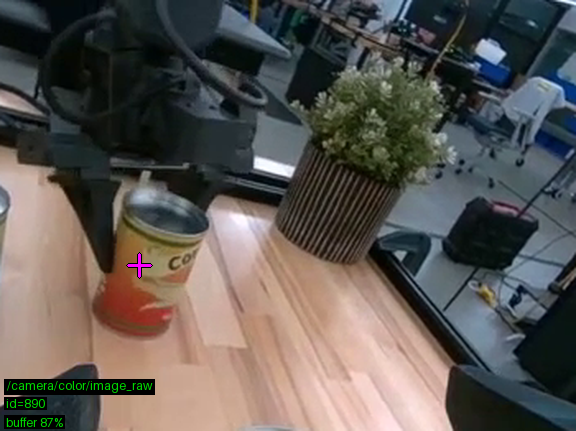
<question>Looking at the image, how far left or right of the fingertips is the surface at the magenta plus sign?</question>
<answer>Left: 0.080 metres</answer>
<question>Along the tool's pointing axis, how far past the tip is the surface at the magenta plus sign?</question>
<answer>0.279 metres</answer>
